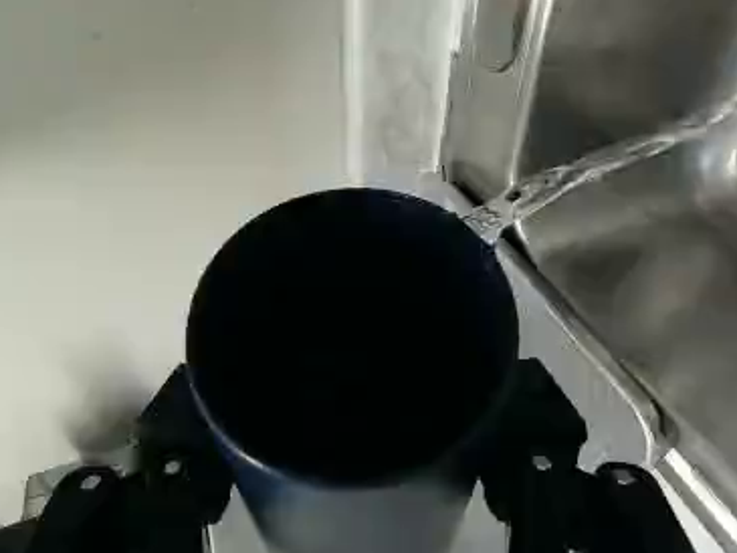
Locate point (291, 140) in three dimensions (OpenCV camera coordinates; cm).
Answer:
(-8.0, -14.0, 48.9)

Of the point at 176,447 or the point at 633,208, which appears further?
the point at 633,208

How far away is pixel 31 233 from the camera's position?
0.451 m

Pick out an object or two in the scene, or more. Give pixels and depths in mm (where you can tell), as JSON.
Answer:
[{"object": "water", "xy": [624, 154]}, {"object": "wall", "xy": [33, 259], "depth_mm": 470}, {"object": "cup", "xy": [366, 509]}]

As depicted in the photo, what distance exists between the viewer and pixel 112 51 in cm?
37.8

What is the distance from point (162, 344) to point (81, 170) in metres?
0.253

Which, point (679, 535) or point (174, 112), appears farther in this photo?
point (174, 112)

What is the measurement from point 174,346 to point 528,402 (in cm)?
57.2

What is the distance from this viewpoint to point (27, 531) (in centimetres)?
48.5

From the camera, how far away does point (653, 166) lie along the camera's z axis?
16.94 inches

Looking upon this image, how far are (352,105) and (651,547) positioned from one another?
43.6 cm

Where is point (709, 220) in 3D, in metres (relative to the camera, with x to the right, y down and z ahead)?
(0.299, -0.049, 0.429)

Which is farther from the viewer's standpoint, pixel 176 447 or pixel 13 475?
pixel 13 475

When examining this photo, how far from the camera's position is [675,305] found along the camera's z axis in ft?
1.187

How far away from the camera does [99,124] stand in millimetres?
411

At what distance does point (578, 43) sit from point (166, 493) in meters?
0.376

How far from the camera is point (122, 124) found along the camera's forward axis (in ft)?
1.372

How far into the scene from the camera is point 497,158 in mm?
426
